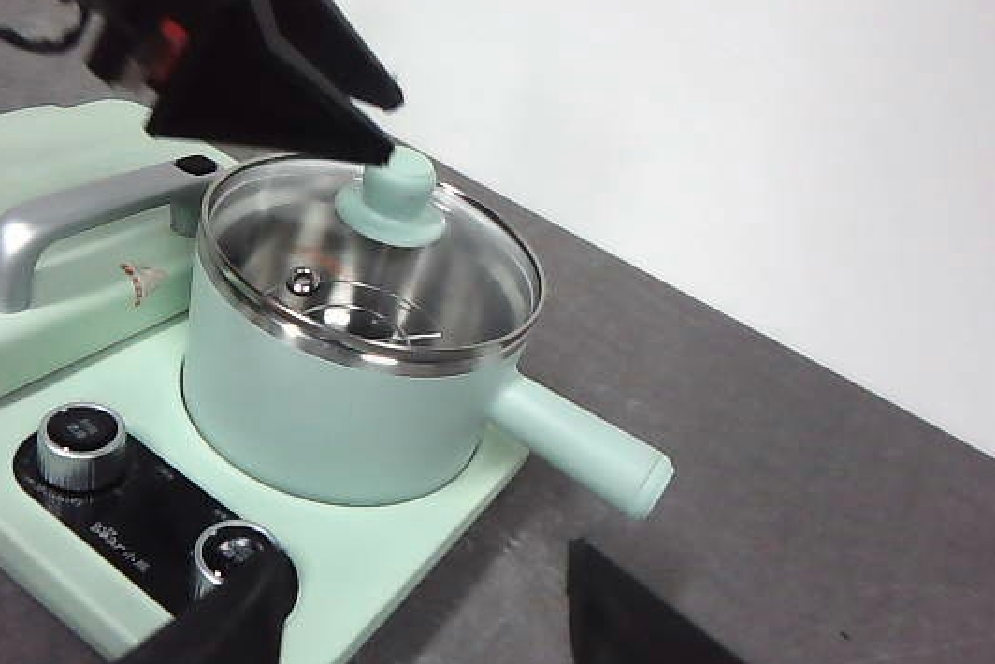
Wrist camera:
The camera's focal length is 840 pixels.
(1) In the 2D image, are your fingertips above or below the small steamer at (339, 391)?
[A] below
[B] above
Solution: [A] below
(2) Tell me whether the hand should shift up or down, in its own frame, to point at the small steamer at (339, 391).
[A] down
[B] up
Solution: [A] down
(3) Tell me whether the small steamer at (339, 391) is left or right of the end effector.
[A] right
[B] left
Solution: [B] left
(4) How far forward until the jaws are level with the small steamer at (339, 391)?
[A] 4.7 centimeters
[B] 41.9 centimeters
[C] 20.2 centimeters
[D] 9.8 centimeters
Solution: [C] 20.2 centimeters
